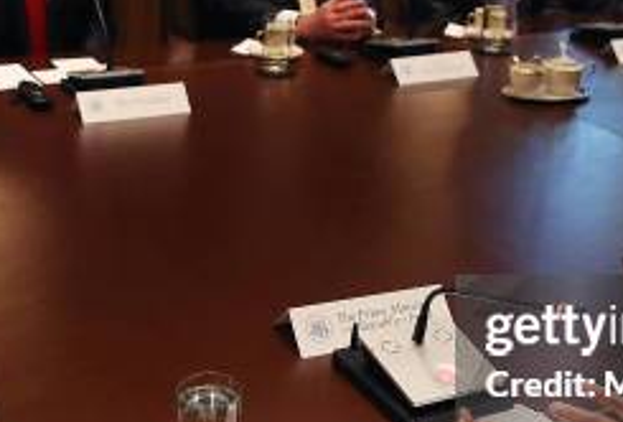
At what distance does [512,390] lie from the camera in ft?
4.21

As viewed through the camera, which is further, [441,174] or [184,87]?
[184,87]

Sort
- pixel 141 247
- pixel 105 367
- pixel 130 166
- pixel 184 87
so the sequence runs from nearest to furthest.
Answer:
pixel 105 367
pixel 141 247
pixel 130 166
pixel 184 87

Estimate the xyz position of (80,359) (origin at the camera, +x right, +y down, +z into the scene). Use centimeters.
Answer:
(-27, 17, 130)

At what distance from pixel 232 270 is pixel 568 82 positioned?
113 centimetres

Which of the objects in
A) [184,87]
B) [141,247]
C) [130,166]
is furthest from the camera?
[184,87]

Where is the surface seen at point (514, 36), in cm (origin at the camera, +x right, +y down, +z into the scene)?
(53, -45, 292)

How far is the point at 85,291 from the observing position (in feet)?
4.81

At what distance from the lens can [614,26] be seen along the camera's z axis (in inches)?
116

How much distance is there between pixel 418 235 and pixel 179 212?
0.36 meters

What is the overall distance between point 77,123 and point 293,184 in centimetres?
50

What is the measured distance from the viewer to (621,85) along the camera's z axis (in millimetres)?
2570

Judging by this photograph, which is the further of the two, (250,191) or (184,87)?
(184,87)

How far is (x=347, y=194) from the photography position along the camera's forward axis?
1.82 meters

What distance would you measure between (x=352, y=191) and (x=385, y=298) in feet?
1.47

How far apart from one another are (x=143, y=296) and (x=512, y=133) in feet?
3.20

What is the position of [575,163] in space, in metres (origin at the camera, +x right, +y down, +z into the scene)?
(0.47, -0.08, 2.02)

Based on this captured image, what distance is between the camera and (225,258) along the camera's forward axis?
1.58 m

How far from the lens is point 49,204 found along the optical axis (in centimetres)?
172

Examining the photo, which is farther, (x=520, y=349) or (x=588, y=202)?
(x=588, y=202)

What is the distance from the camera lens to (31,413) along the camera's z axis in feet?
3.92

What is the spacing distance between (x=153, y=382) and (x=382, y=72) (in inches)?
56.9

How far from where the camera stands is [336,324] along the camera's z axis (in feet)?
4.48
